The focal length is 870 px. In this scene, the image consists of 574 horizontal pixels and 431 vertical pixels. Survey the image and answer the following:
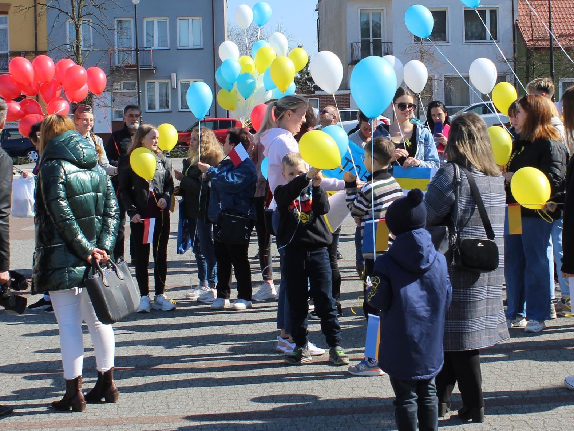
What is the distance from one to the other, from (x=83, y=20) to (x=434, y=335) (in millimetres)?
41229

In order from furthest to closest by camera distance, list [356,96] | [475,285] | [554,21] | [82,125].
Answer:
[554,21]
[82,125]
[356,96]
[475,285]

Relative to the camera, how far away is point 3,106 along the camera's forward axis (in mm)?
5573

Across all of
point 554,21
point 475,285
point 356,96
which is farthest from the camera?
point 554,21

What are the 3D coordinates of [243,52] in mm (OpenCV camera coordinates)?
(-1714, -6421, 34093)

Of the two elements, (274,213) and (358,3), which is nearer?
(274,213)

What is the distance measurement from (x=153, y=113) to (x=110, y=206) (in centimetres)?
3892

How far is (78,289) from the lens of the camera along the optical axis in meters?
5.36

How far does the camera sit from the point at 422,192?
5073mm

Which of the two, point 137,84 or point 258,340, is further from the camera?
point 137,84

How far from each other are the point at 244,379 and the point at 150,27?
3938cm

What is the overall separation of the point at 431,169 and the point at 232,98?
16.5 ft

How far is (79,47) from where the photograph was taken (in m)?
34.4

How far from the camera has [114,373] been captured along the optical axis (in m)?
6.35

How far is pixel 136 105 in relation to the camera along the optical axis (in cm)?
946

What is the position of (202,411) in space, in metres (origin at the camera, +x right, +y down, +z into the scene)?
(-0.51, 1.19, 5.42)

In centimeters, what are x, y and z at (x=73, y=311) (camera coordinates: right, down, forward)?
(-128, 58, 538)

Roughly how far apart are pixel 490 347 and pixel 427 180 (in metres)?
1.39

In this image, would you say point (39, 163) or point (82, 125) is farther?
point (82, 125)

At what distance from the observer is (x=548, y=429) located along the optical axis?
4776 mm

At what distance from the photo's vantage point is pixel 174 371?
6356 millimetres

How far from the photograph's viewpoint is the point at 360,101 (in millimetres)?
6150

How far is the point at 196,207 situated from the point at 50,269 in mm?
3478
